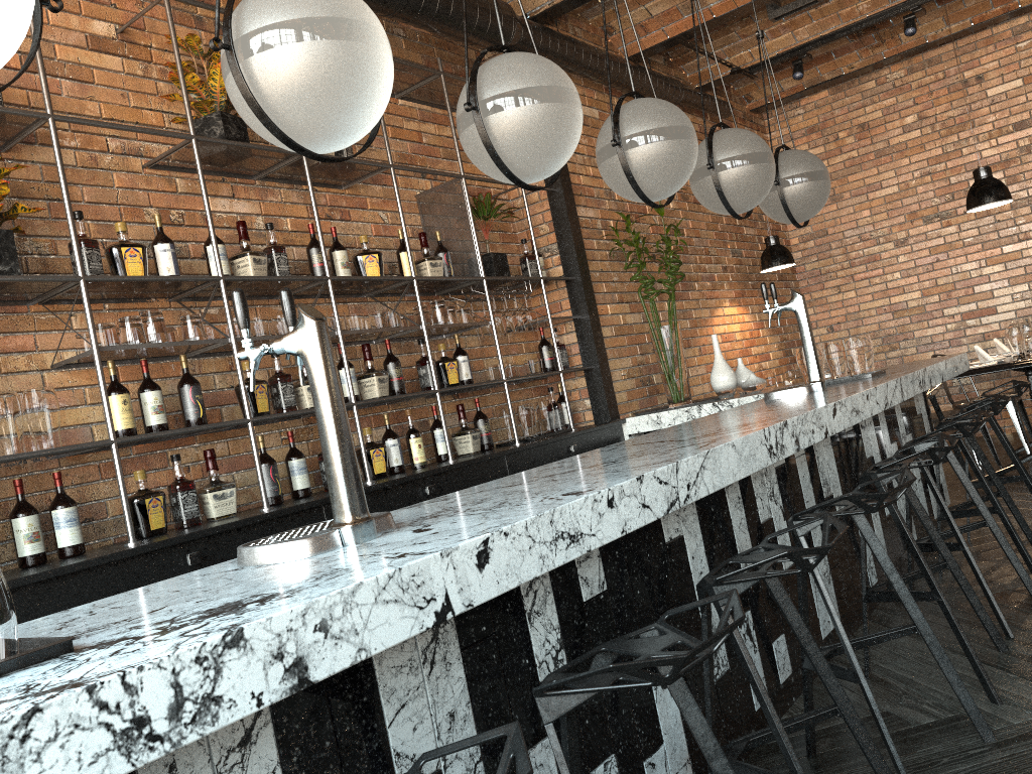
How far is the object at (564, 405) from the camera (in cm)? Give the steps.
Endpoints: (559, 387), (567, 429)
Real size: about 26.9 cm
Apparent size = sqrt((567 - 559)^2 + (429 - 387)^2) = 43 px
Focal length: about 890 px
Distance = focal length * real size / apparent size = 890 * 26.9 / 43 = 556.8 cm
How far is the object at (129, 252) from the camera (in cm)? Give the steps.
Endpoints: (122, 220), (122, 277)
Real size: about 21.6 cm
Apparent size = 277 - 220 = 57 px
Distance = focal length * real size / apparent size = 890 * 21.6 / 57 = 337.3 cm
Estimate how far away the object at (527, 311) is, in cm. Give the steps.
Endpoints: (525, 285), (534, 331)
Real size: about 28.0 cm
Apparent size = sqrt((534 - 525)^2 + (331 - 285)^2) = 47 px
Distance = focal length * real size / apparent size = 890 * 28.0 / 47 = 530.2 cm
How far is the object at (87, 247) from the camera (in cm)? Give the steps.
Endpoints: (77, 211), (89, 276)
Real size: about 24.2 cm
Apparent size = sqrt((89 - 77)^2 + (276 - 211)^2) = 66 px
Distance = focal length * real size / apparent size = 890 * 24.2 / 66 = 326.3 cm
